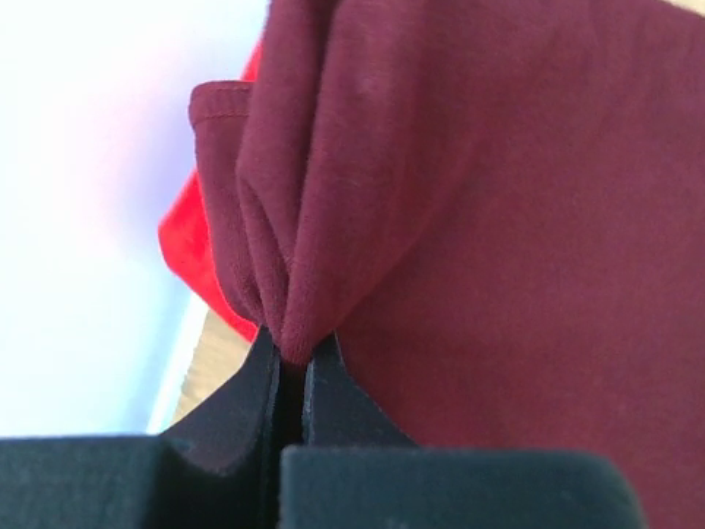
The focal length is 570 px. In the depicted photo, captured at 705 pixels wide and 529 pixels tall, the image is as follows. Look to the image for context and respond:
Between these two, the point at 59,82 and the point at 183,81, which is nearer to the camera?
the point at 59,82

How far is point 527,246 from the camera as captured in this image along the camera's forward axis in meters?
0.184

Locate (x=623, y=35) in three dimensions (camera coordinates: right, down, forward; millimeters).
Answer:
(91, -77, 194)

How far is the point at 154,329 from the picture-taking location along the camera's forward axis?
0.409 metres

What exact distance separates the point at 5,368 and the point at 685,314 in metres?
0.357

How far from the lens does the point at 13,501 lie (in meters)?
0.031

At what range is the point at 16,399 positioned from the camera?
0.351 meters

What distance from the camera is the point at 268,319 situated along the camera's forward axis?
0.121 m

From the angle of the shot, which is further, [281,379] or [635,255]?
[635,255]

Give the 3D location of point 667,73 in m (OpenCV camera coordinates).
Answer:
(0.108, -0.065, 0.200)

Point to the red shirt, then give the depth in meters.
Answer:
(198, 250), 0.342 meters

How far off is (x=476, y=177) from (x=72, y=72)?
249 millimetres

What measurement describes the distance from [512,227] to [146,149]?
0.873 ft

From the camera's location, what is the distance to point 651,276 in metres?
0.198

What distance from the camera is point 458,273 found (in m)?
0.172

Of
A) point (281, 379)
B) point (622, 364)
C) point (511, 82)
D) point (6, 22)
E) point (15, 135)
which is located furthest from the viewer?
point (15, 135)

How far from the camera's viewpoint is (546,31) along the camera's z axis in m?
0.177

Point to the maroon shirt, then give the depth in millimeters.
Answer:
(468, 199), 171 millimeters

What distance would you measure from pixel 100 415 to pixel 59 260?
0.428ft
